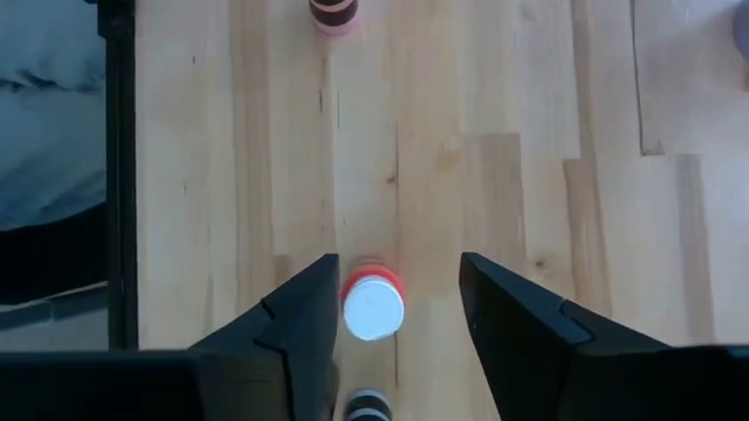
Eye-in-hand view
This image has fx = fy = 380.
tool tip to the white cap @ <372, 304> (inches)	2.5
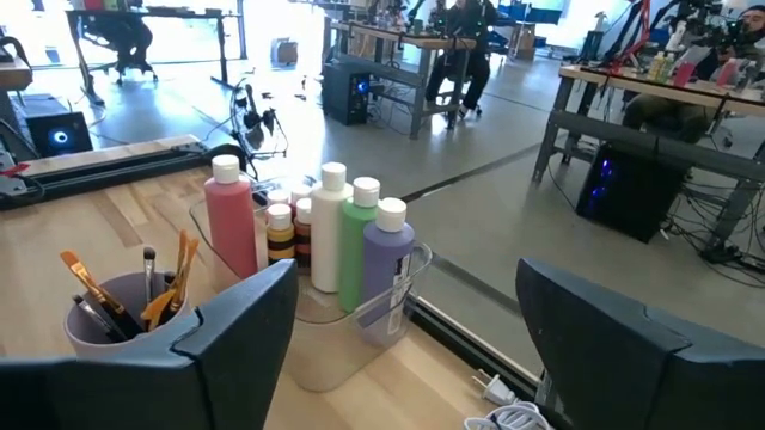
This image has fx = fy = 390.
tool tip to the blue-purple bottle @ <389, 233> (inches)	10.0
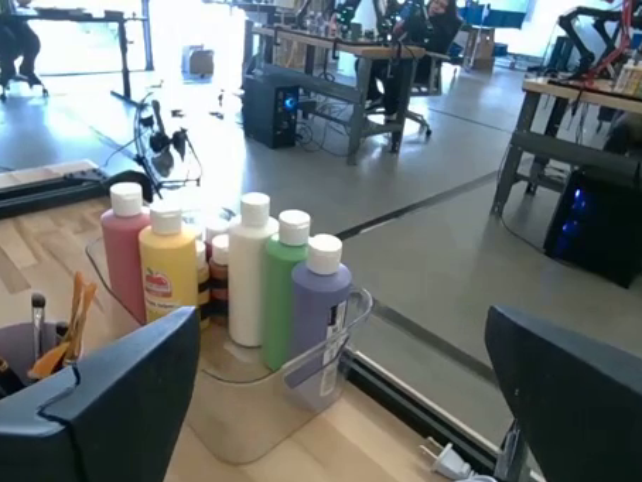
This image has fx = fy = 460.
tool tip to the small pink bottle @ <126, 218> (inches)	14.3
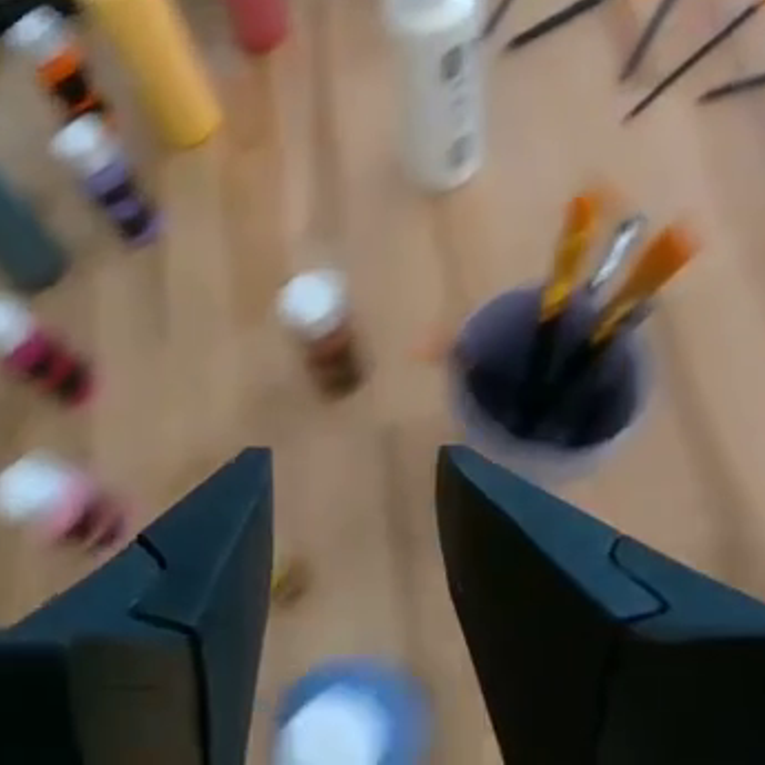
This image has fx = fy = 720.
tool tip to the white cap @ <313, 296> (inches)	9.6
